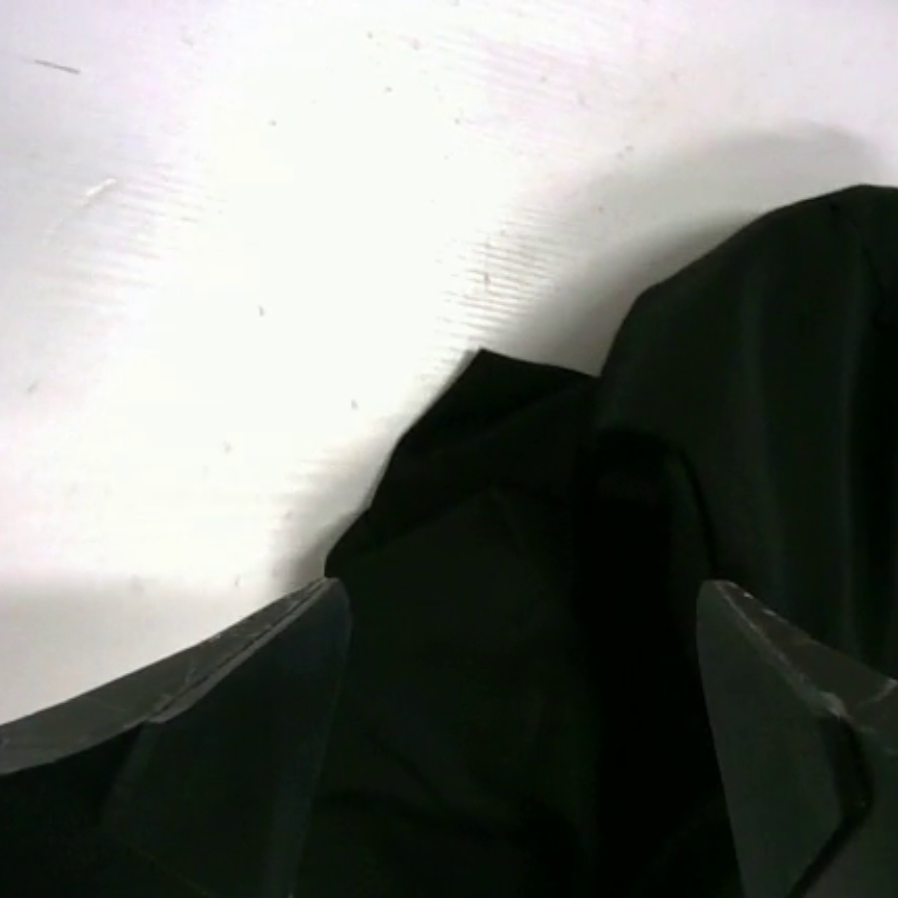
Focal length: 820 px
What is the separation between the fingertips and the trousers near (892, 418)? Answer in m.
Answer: 0.185
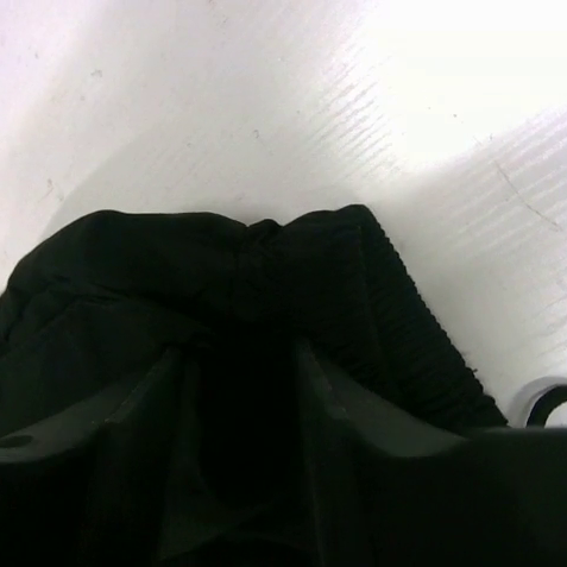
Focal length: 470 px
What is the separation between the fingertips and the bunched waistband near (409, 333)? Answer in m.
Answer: 0.054
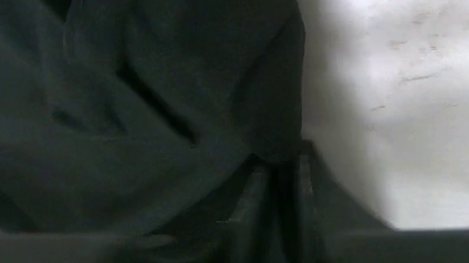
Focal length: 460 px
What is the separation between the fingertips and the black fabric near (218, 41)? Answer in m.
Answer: 0.044
